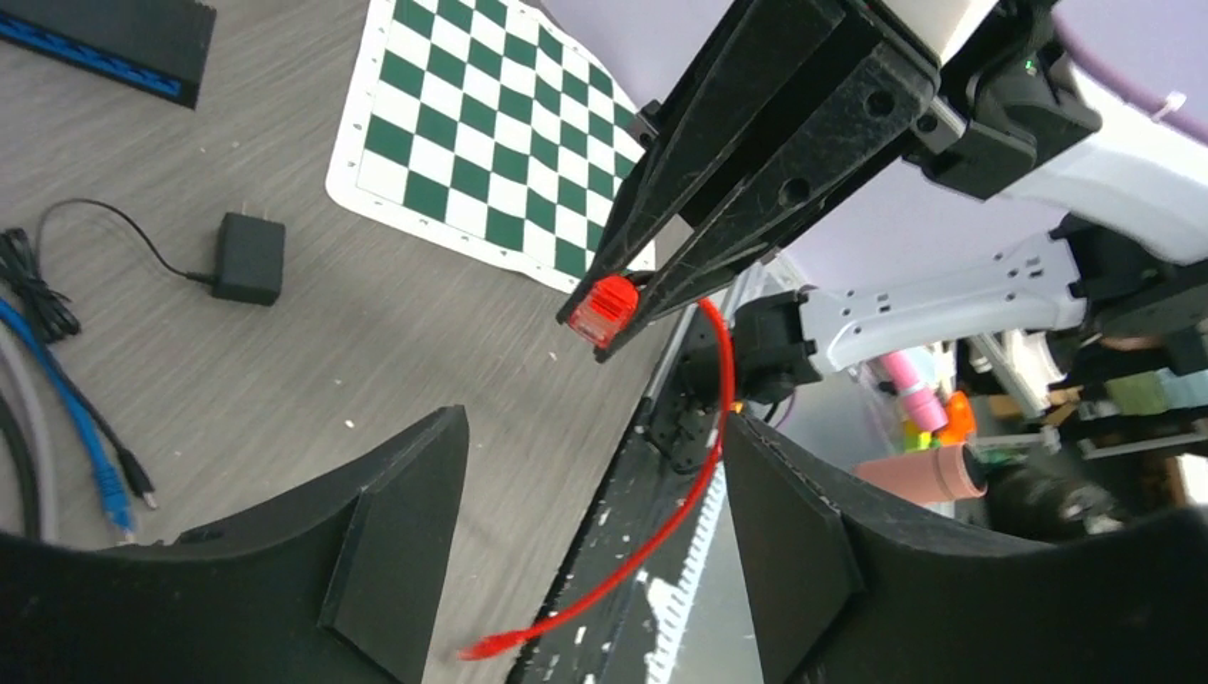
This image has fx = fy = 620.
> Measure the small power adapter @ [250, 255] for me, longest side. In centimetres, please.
5.4 cm.
